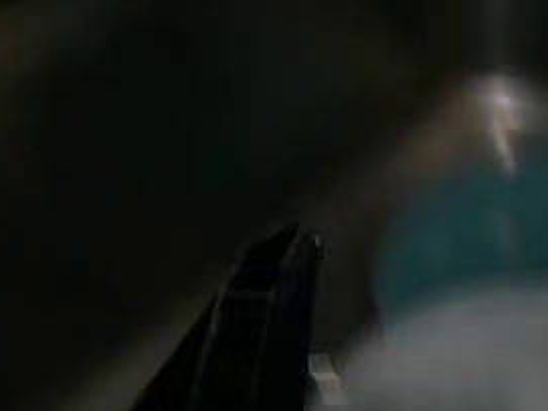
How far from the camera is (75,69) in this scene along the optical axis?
1.133 feet

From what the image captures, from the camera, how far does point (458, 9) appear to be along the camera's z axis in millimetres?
466

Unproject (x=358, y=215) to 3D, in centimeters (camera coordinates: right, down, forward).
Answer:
(4.7, 0.5, 45.6)

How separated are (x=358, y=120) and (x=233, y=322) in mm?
382

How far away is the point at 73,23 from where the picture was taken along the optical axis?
34.1cm

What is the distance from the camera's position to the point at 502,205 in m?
0.440

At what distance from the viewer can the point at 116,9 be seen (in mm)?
351

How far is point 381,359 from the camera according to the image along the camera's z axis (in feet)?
1.167

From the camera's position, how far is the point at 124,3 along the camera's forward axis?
0.352m

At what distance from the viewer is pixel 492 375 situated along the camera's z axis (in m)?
0.339

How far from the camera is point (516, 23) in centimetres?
47.1

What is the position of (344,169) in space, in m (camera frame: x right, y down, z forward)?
(0.040, -0.021, 0.465)

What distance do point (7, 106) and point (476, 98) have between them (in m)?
0.274

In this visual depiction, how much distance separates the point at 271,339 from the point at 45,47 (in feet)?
0.900

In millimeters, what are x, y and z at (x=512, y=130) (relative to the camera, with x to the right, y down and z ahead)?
(143, -45, 481)
